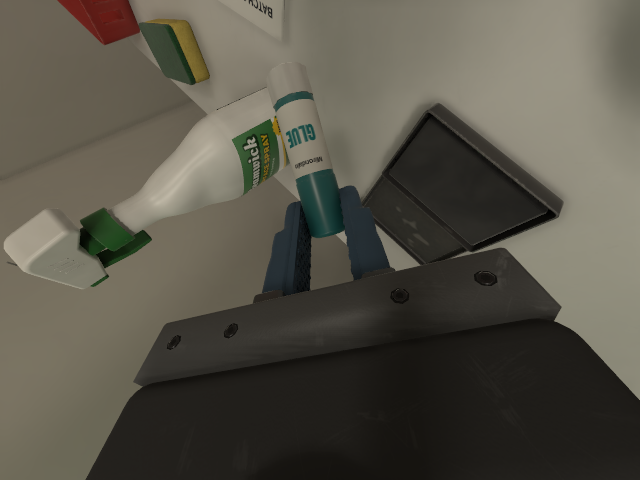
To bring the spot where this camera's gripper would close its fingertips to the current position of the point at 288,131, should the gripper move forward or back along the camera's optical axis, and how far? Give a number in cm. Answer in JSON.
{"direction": "back", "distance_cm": 2.2}

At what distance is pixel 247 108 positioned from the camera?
0.211m

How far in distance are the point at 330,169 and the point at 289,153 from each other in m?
0.026

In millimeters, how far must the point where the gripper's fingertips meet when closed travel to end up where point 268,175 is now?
152

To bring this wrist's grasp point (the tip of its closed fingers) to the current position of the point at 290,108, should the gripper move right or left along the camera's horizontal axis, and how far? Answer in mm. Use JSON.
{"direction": "left", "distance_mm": 19}

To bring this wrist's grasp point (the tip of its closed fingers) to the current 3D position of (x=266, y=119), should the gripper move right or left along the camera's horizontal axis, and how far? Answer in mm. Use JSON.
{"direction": "left", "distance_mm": 53}

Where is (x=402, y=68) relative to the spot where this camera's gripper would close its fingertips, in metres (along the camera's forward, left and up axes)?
(0.016, -0.057, 0.102)

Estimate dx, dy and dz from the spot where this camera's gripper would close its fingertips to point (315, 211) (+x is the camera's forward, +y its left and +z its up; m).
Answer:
(-0.017, 0.006, -0.005)

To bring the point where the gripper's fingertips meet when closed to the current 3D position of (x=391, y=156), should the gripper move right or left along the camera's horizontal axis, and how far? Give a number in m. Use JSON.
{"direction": "right", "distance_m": 0.065}

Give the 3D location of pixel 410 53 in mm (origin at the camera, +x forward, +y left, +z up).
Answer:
(160, -62, 128)

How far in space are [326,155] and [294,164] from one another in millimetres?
19

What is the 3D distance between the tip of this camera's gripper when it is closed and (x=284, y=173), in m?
0.248

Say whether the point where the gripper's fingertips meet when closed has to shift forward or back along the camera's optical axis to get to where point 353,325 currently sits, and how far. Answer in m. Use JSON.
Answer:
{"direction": "back", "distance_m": 0.094}

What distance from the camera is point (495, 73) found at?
138mm

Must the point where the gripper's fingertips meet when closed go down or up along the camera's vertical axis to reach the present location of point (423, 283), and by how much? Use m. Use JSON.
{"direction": "down", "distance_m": 0.033}

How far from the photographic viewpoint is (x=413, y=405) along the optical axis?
43 millimetres

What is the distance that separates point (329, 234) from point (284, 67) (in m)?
0.093

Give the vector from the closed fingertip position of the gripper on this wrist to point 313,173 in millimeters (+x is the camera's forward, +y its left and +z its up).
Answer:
(-21, 7, 16)

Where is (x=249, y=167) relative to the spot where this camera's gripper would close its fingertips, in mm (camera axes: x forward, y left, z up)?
(78, 73, 50)

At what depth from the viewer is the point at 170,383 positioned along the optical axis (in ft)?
0.210
